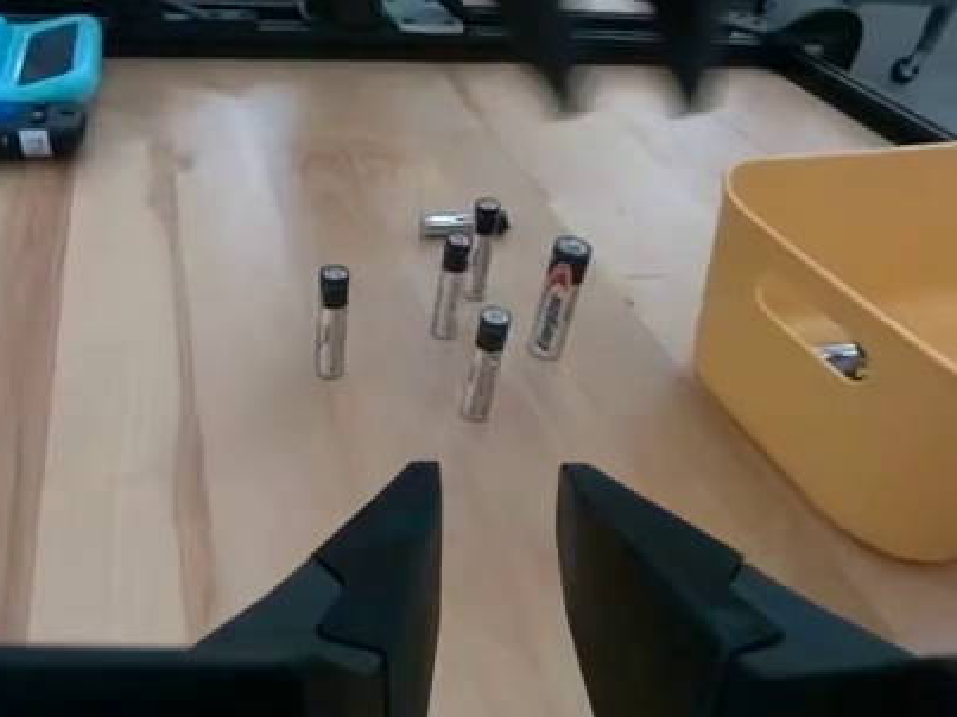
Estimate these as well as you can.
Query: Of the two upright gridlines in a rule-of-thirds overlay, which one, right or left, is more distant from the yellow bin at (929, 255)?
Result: left
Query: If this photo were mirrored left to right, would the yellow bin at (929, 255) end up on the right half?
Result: no
